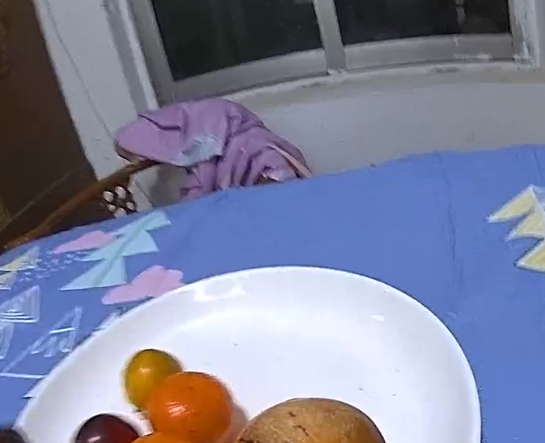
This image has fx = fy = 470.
What depth does the camera see the surface at [265, 256] at (mm)? Digits only. -> 401
Which object, the surface at [219, 211] or the surface at [492, 132], has more distance to the camera? -> surface at [492, 132]
For this image, determine the depth of the surface at [151, 17]. I need it in mm. Digits only. -> 1379
How far away from the viewer does the surface at [351, 418] sit (mm)? Digits only. -> 103
Check whether the distance from the camera to the surface at [350, 176] exceeds 900 mm. Yes or no? -> No
